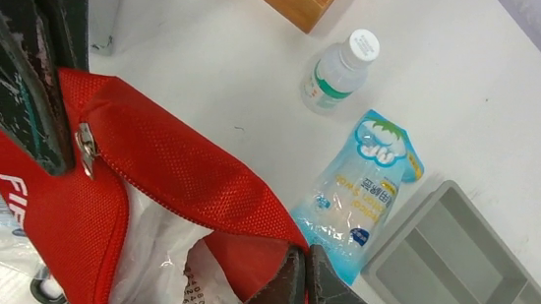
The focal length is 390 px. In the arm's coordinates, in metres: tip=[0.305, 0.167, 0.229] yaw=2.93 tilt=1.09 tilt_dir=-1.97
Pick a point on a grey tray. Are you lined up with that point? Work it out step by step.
Grey tray: pixel (445, 271)
Spot straight below the gripper: (229, 264)
Error right in the image: about 0.219 m
Error up in the image: about -0.007 m
Image right, in the arm's axes = (cos(yaw), sin(yaw)) = (cos(2.93), sin(2.93)) = (-0.978, 0.210)
Image up, in the arm's axes = (-sin(yaw), cos(yaw)) = (-0.210, -0.978)
Move = error right * image right + error up * image up = 0.219 * (-0.978, 0.210) + (-0.007) * (-0.210, -0.978) = (-0.213, 0.053) m
Goal = tip + move = (0.305, 0.167) + (-0.213, 0.053) = (0.092, 0.220) m
Distance to move = sqrt((-0.213)^2 + 0.053^2) = 0.219 m
Lined up (within 0.02 m)? 0.219 >= 0.02, so no
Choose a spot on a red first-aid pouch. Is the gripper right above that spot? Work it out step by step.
Red first-aid pouch: pixel (73, 214)
Spot straight below the gripper: (229, 264)
Error right in the image: about -0.087 m
Error up in the image: about 0.014 m
Image right, in the arm's axes = (cos(yaw), sin(yaw)) = (cos(2.93), sin(2.93)) = (-0.978, 0.210)
Image up, in the arm's axes = (-sin(yaw), cos(yaw)) = (-0.210, -0.978)
Move = error right * image right + error up * image up = -0.087 * (-0.978, 0.210) + 0.014 * (-0.210, -0.978) = (0.082, -0.032) m
Goal = tip + move = (0.305, 0.167) + (0.082, -0.032) = (0.387, 0.135) m
Distance to move = sqrt(0.082^2 + (-0.032)^2) = 0.088 m
Lined up (within 0.02 m)? 0.088 >= 0.02, so no
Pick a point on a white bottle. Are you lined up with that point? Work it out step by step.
White bottle: pixel (339, 72)
Spot straight below the gripper: (229, 264)
Error right in the image: about 0.079 m
Error up in the image: about 0.164 m
Image right, in the arm's axes = (cos(yaw), sin(yaw)) = (cos(2.93), sin(2.93)) = (-0.978, 0.210)
Image up, in the arm's axes = (-sin(yaw), cos(yaw)) = (-0.210, -0.978)
Move = error right * image right + error up * image up = 0.079 * (-0.978, 0.210) + 0.164 * (-0.210, -0.978) = (-0.112, -0.144) m
Goal = tip + move = (0.305, 0.167) + (-0.112, -0.144) = (0.193, 0.023) m
Distance to move = sqrt((-0.112)^2 + (-0.144)^2) = 0.182 m
Lined up (within 0.02 m)? 0.182 >= 0.02, so no
